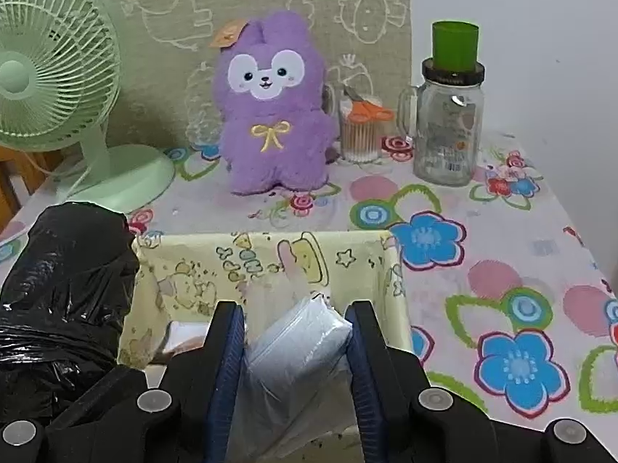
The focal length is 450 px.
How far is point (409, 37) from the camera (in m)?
0.554
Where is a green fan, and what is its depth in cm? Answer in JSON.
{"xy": [27, 47], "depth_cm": 35.4}
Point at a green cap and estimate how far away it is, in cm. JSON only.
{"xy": [455, 38], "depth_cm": 42.7}
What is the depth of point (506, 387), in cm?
28.9
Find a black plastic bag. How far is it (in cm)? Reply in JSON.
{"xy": [48, 342], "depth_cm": 10.8}
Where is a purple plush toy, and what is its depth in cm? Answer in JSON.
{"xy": [278, 136], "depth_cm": 50.3}
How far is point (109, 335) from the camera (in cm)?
12.8
